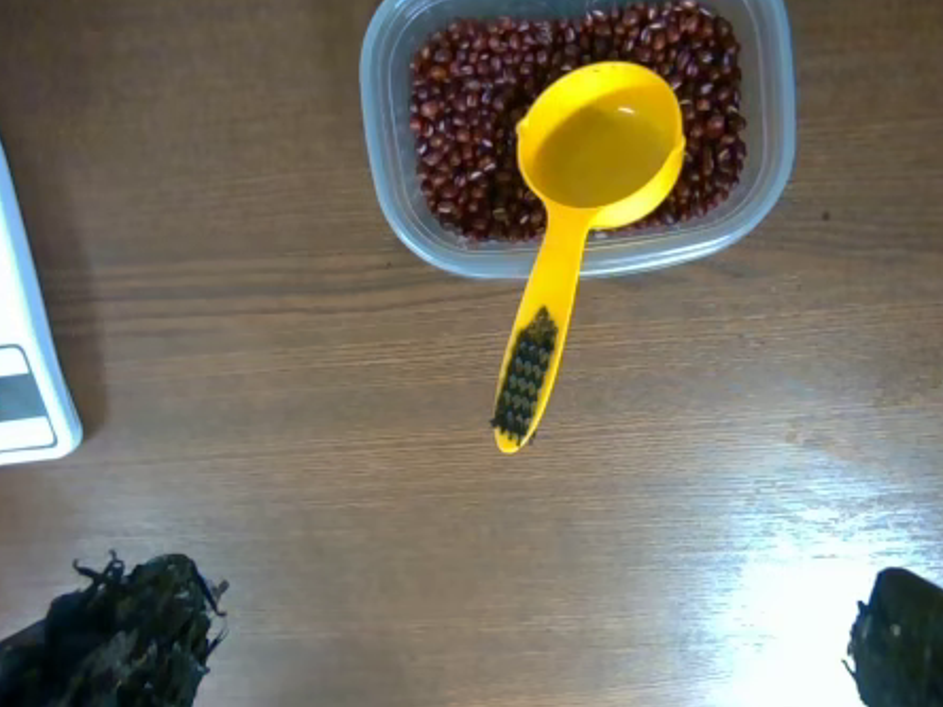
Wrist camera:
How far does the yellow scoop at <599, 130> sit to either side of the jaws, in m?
0.023 m to the right
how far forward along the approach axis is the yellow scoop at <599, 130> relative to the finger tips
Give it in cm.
21.7 cm
